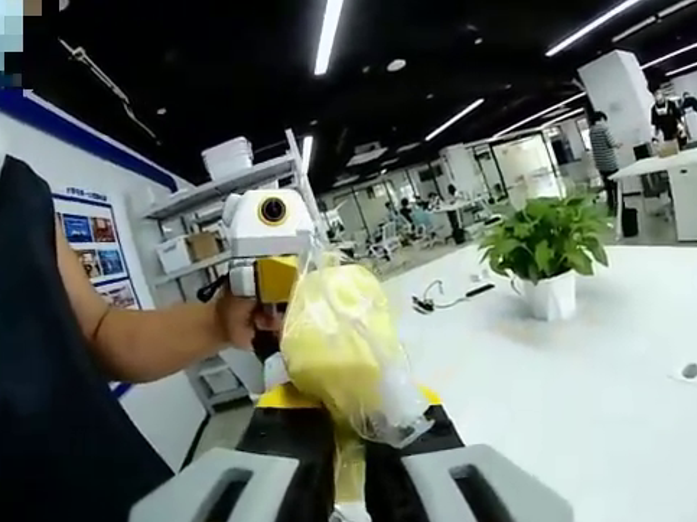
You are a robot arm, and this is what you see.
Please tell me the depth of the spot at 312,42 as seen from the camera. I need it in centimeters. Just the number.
220.7
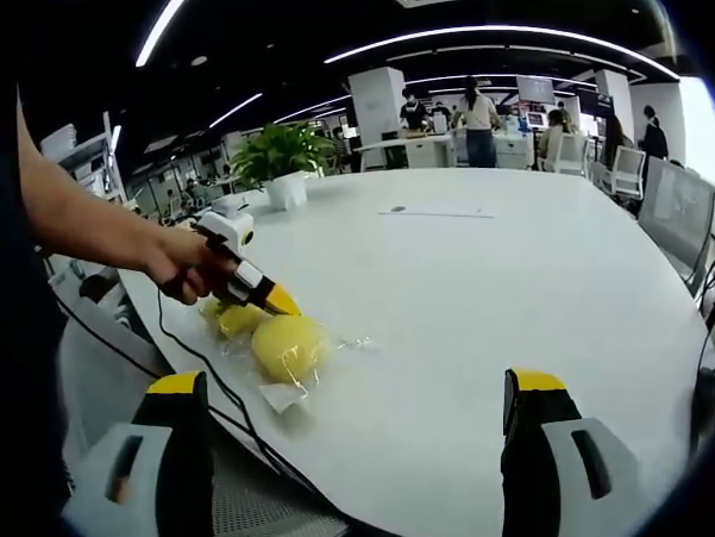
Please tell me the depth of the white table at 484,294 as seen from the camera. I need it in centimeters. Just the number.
29.9
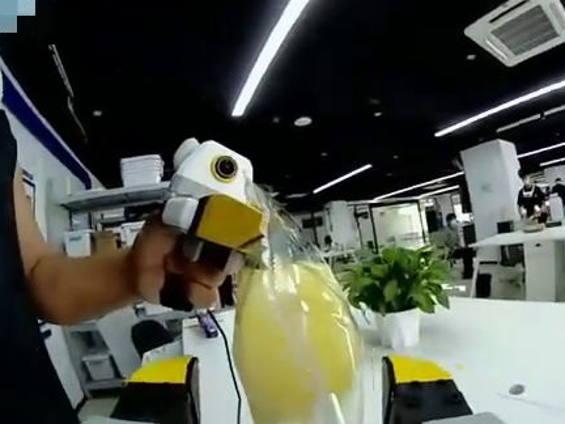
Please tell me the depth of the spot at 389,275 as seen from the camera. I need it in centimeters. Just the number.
74.0
